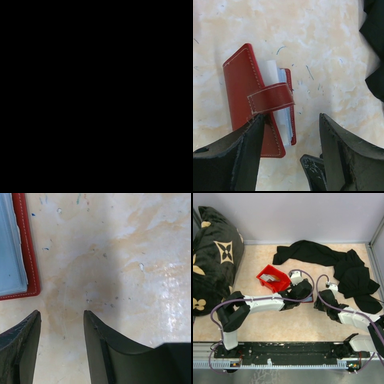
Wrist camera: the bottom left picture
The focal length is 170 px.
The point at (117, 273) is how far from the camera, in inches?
approx. 6 in
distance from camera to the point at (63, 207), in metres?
approx. 0.15 m
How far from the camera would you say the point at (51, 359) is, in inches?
approx. 7 in
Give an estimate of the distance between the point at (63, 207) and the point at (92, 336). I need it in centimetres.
approx. 11 cm
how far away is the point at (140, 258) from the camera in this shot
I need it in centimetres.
approx. 14 cm
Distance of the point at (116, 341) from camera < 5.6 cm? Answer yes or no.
no
